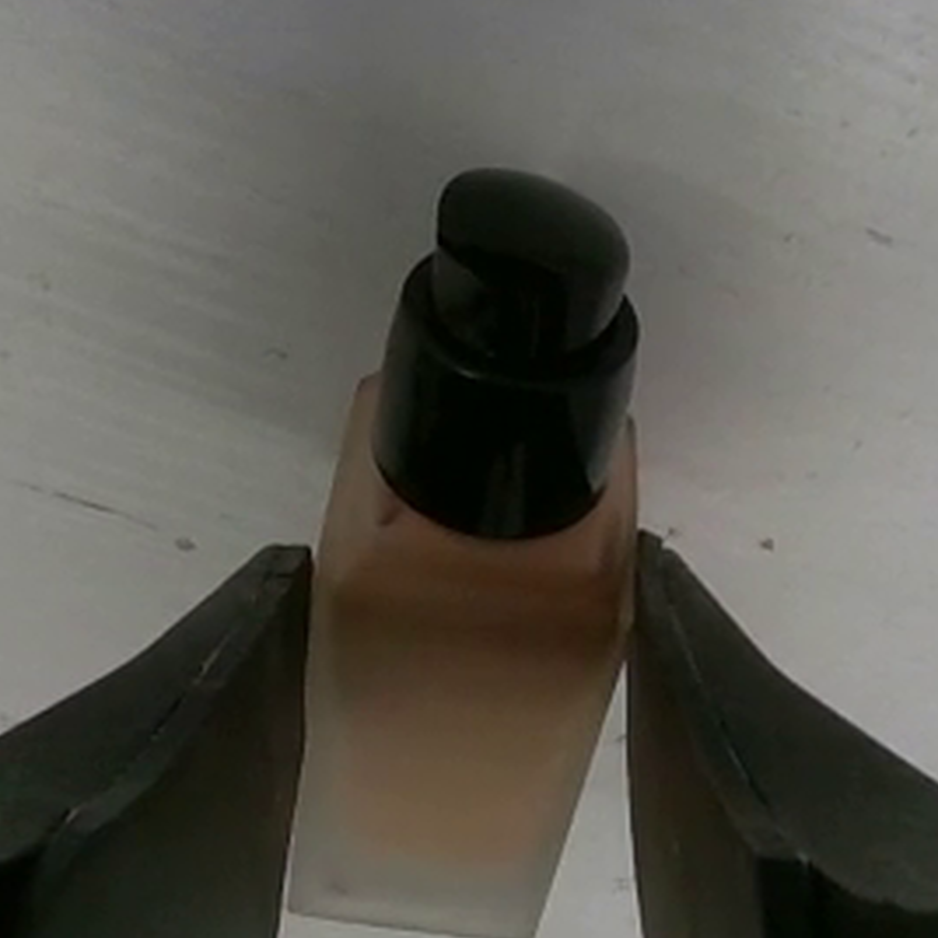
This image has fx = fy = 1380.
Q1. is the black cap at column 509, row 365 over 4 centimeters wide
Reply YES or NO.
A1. NO

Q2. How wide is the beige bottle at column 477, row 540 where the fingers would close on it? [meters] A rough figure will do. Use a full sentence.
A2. The real-world width of the beige bottle at column 477, row 540 is close to 0.03 meters.

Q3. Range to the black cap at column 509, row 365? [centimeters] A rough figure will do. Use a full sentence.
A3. Looking through the camera, the black cap at column 509, row 365 is about 12 centimeters away.

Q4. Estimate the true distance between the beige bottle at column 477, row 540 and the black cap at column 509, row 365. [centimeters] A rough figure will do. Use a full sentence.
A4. The 3D distance between the beige bottle at column 477, row 540 and the black cap at column 509, row 365 comes to 2 centimeters.

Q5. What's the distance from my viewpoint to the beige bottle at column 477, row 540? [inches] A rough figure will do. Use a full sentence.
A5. The depth of the beige bottle at column 477, row 540 is 5 inches.

